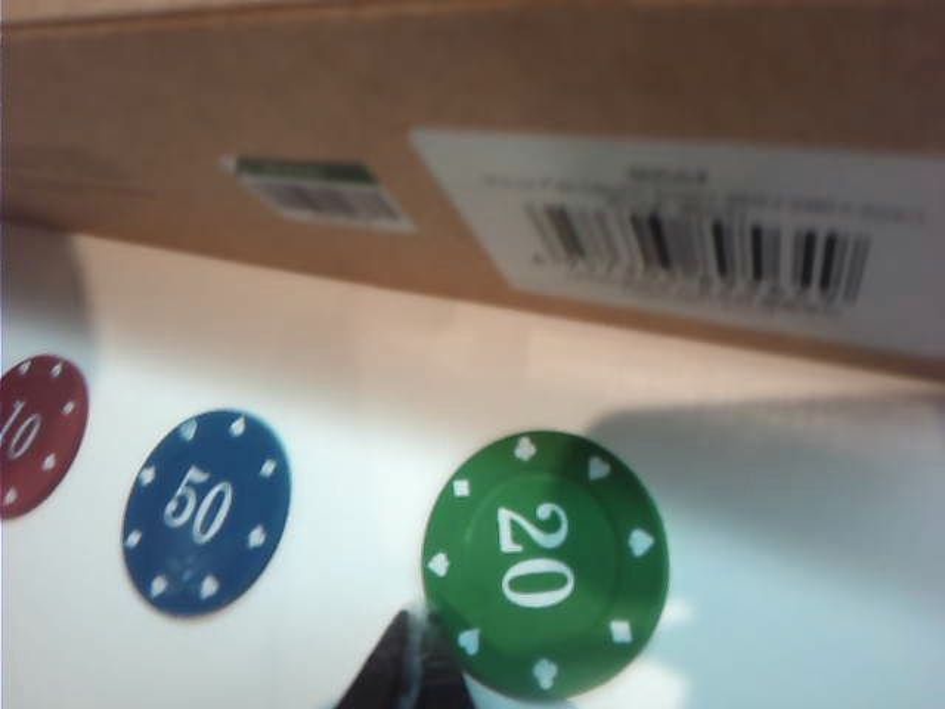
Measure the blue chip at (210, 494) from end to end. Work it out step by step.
True size ~ 3.8 cm
Opposite edges: (181, 613), (231, 410)
Size in the image = sqrt((231 - 181)**2 + (613 - 410)**2) = 209 px
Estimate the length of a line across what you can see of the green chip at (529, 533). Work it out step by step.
True size ~ 3.8 cm
Opposite edges: (481, 449), (610, 677)
Size in the image = sqrt((610 - 481)**2 + (677 - 449)**2) = 262 px
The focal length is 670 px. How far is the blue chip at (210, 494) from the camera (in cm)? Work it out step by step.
Distance from the camera = focal length * true size / size in the image = 670 * 3.8 / 209 = 12.2 cm
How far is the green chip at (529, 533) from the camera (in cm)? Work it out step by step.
Distance from the camera = focal length * true size / size in the image = 670 * 3.8 / 262 = 9.7 cm
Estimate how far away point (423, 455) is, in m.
0.116
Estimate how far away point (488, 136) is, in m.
0.071
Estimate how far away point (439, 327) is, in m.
0.124
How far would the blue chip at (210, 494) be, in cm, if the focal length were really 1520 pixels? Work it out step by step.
Distance from the camera = focal length * true size / size in the image = 1520 * 3.8 / 209 = 27.6 cm
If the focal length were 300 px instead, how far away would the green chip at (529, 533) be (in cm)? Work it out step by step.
Distance from the camera = focal length * true size / size in the image = 300 * 3.8 / 262 = 4.4 cm
